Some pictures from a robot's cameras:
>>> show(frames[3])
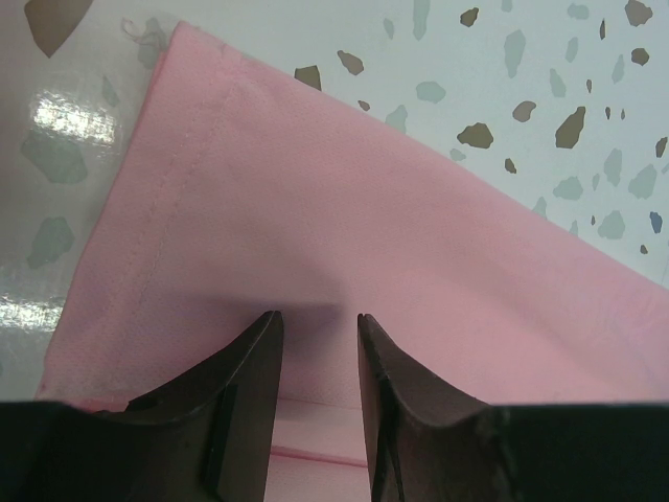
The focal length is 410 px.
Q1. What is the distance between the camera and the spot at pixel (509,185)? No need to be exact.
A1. 19 centimetres

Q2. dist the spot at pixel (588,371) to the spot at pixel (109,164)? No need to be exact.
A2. 26 centimetres

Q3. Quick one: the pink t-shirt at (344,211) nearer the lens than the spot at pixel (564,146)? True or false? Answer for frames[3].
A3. true

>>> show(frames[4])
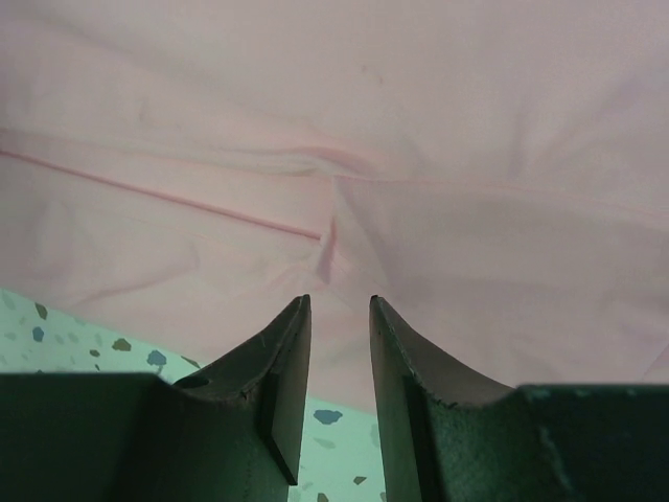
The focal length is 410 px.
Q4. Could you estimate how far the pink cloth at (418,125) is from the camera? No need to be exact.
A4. 20 centimetres

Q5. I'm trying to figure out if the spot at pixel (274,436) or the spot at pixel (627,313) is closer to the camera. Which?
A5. the spot at pixel (274,436)

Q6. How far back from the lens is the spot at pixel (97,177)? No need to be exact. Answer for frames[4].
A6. 27 centimetres

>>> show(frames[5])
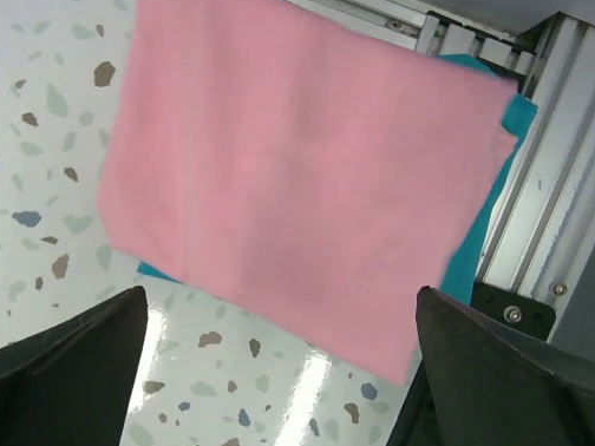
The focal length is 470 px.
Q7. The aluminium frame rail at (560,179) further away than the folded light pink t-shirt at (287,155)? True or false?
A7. true

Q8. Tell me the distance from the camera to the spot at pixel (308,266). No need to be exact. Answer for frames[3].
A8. 15 centimetres

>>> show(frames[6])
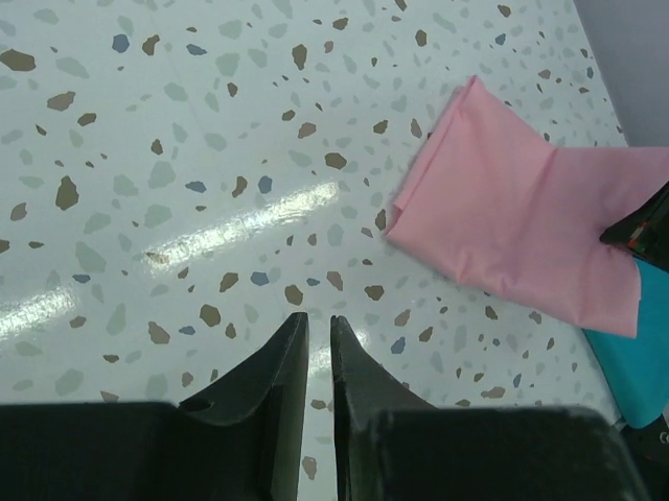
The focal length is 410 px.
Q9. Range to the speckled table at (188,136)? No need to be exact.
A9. 33 centimetres

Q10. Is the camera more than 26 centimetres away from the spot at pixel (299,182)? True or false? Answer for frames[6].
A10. true

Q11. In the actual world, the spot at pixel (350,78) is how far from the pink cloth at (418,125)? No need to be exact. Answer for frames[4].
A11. 4 centimetres

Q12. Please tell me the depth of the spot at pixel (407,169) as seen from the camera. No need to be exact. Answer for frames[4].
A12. 21 centimetres

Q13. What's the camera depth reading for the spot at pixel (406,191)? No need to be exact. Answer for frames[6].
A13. 40 centimetres

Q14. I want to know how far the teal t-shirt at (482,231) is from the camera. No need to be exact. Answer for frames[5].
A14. 33 centimetres

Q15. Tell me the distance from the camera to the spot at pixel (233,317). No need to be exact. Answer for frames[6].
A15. 33 centimetres

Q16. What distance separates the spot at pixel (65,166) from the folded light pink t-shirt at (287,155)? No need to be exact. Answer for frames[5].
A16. 17 centimetres

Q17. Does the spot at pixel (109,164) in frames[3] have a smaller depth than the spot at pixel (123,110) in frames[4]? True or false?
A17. true

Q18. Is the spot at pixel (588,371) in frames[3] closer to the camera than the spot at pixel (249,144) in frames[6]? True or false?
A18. true

